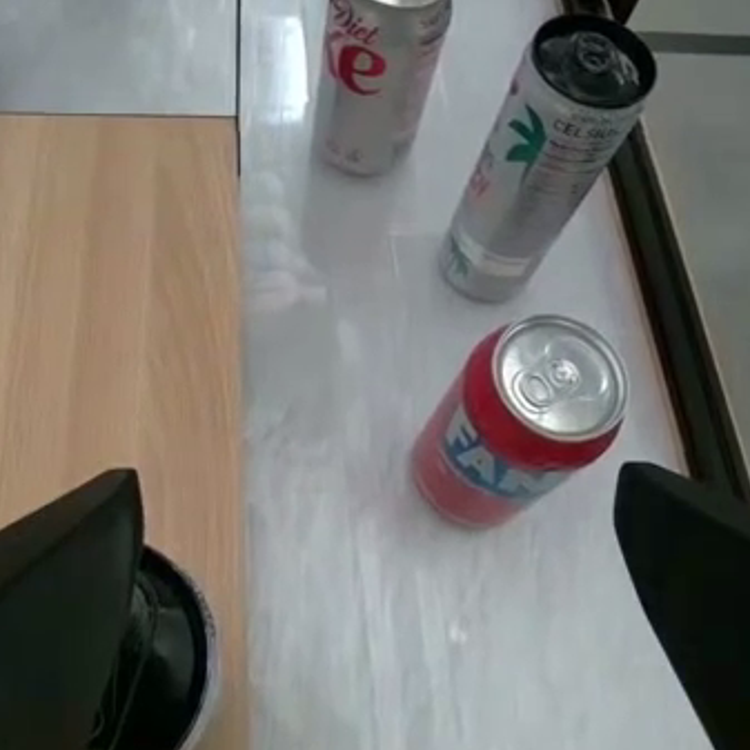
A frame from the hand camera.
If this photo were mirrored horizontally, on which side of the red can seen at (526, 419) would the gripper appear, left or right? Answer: right
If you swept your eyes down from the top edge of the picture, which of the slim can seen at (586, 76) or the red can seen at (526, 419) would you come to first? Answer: the slim can
